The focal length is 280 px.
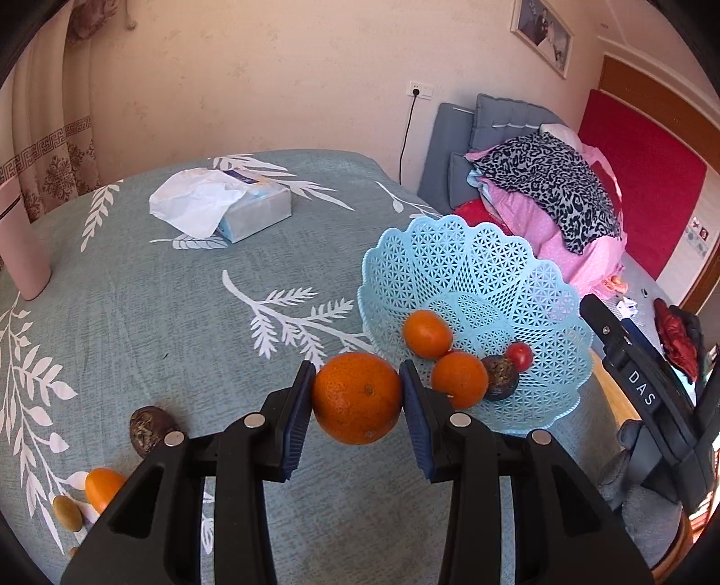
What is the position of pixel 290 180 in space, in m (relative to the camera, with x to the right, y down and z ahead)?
(-0.109, -0.191, 0.417)

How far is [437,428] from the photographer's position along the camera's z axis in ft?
0.23

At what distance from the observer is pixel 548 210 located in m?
0.99

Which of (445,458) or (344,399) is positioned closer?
(445,458)

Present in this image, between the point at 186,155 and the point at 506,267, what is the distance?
1.18 m

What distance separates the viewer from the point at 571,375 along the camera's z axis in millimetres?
174

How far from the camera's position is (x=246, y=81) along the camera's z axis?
2.576 ft

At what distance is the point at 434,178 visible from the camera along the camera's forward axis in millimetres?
1512

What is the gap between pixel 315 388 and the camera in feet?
0.34

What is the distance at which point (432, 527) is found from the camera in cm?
12.8

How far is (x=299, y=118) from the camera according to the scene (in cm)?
101.8

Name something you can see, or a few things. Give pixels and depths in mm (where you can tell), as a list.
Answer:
- tissue box (237, 208): 266 mm
- dark wrinkled fruit (500, 377): 186 mm
- small red fruit (520, 356): 204 mm
- pink bottle (23, 252)
- light blue lattice basket (473, 270): 281 mm
- leaf-patterned tablecloth (180, 315): 214 mm

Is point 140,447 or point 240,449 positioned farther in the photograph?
point 140,447

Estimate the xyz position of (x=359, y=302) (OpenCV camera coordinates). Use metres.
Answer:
(0.002, 0.003, 0.188)

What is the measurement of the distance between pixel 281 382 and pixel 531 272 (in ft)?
0.87

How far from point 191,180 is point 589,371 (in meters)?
0.44

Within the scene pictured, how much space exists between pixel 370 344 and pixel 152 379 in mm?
184

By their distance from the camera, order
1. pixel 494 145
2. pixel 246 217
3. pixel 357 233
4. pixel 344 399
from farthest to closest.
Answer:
pixel 494 145 → pixel 357 233 → pixel 246 217 → pixel 344 399
